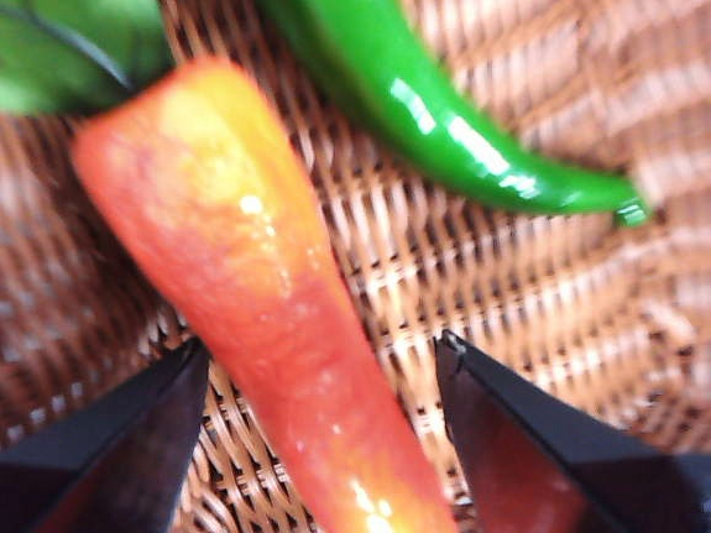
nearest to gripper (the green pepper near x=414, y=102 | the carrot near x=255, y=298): The carrot.
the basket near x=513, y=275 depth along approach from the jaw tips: 0.03 meters.
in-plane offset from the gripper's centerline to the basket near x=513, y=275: Right by 0.05 meters and up by 0.01 meters.
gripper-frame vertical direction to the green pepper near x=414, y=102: Up.
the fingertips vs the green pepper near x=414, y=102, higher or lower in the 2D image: Lower.
